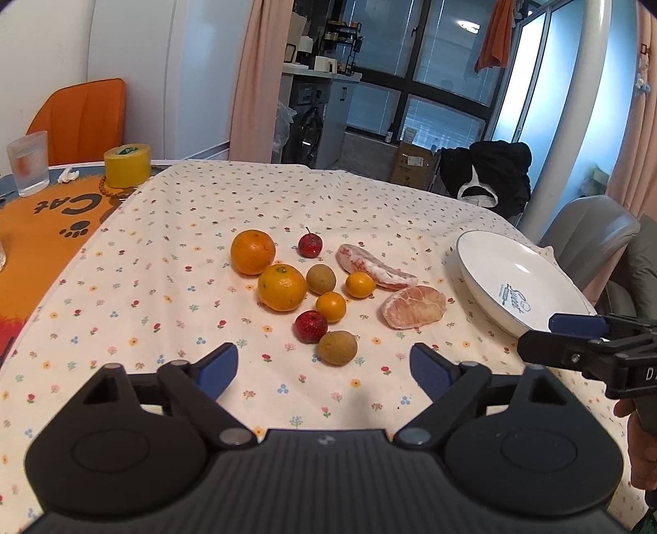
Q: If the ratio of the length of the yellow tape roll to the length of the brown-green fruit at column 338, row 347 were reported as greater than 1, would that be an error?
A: no
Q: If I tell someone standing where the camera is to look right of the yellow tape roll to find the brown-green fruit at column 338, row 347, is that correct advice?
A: yes
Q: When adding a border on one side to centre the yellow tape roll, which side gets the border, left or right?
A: left
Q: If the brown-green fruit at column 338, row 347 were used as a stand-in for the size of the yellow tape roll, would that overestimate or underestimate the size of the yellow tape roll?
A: underestimate
